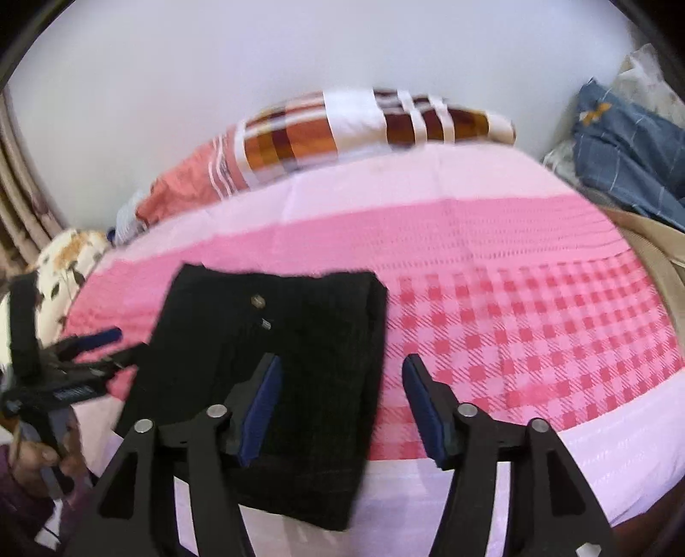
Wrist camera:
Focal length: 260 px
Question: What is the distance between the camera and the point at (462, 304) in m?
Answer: The point at (462, 304) is at a depth of 0.210 m.

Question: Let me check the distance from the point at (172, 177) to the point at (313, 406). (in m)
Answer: From the point at (172, 177) to the point at (313, 406) it is 0.619 m.

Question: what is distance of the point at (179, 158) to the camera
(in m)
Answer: The range from the camera to the point at (179, 158) is 0.561 m.

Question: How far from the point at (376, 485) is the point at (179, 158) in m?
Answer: In the real scene, the point at (179, 158) and the point at (376, 485) are separated by 0.805 m, point to point.

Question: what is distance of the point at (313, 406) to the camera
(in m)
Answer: Relative to the camera, the point at (313, 406) sits at a depth of 0.139 m.

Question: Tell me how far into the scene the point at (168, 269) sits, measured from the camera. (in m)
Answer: Along the camera's viewing axis, the point at (168, 269) is 0.381 m out.

